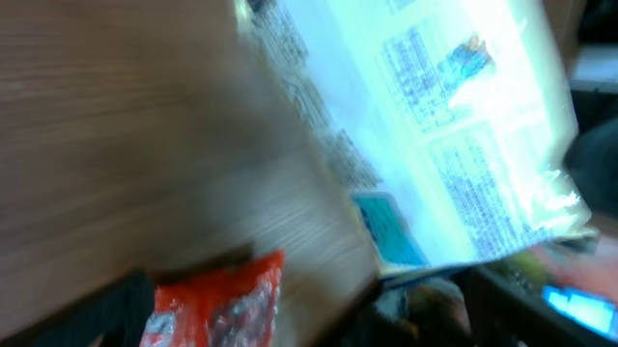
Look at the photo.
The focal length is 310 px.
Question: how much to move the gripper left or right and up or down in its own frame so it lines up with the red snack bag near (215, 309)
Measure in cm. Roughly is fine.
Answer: left: 8, then down: 14

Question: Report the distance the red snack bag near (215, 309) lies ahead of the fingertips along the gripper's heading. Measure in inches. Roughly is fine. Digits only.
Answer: 4

